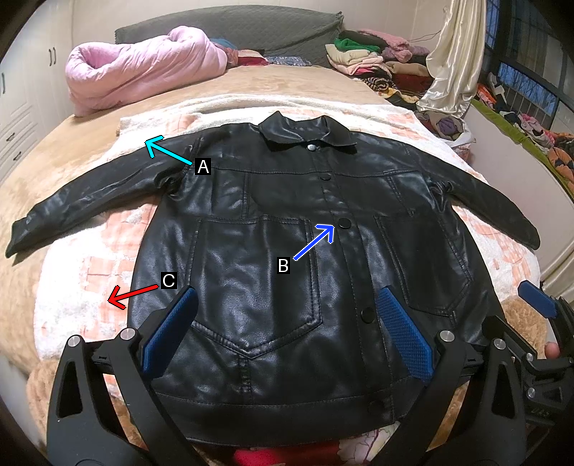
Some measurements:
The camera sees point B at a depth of 0.257 meters.
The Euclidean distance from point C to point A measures 0.355 meters.
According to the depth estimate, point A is 0.384 meters from the camera.
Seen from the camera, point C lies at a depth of 0.175 meters.
